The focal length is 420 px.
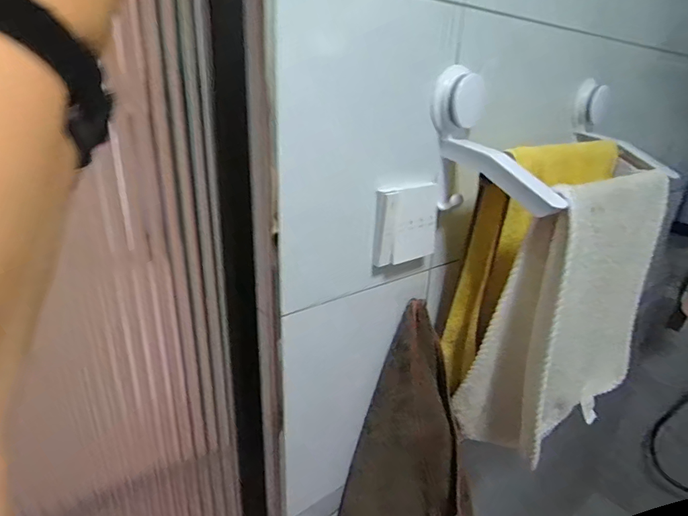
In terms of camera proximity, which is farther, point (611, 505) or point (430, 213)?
point (611, 505)

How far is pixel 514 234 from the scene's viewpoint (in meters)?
0.49

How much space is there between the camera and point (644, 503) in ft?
3.94

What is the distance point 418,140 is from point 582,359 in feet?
1.20

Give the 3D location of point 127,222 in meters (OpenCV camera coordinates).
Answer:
(-0.261, -0.043, 0.493)

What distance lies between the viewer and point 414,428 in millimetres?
534

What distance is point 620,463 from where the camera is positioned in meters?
1.23

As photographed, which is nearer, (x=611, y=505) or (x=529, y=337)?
(x=529, y=337)

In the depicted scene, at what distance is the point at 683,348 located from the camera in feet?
3.40

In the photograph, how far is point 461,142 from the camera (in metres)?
0.46

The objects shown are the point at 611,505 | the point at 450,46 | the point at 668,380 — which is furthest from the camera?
the point at 611,505

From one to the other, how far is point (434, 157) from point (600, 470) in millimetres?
1265

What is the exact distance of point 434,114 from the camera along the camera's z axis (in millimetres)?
463

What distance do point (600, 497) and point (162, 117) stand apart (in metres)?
1.53

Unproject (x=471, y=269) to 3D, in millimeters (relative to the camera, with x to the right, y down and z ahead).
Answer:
(159, 14, 524)

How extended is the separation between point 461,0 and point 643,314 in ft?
3.17

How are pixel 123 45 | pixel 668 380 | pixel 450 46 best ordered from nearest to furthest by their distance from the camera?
pixel 123 45 → pixel 450 46 → pixel 668 380

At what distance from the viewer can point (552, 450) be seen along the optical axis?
4.386 feet

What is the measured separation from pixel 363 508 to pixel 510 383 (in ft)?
0.84

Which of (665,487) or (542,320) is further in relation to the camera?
(665,487)

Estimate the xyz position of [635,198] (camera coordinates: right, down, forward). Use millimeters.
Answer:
(344, -70, 500)

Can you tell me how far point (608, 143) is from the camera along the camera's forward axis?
584 millimetres

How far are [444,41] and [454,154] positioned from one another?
0.12 metres
